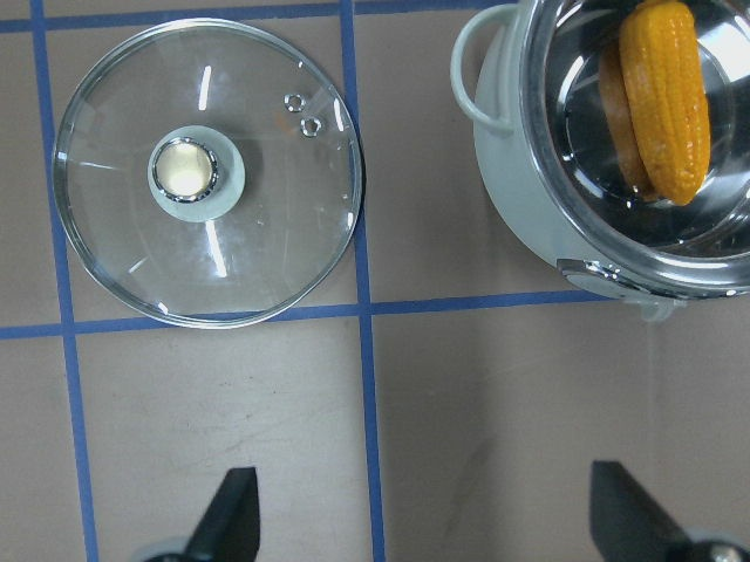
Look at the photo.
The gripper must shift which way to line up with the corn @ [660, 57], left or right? Right
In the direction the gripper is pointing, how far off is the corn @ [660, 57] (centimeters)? Around 20.5 centimeters
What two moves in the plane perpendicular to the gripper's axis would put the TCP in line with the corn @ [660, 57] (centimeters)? 16.9 centimeters to the right / 18.1 centimeters up
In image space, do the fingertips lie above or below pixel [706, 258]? Below
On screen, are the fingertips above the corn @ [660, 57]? No
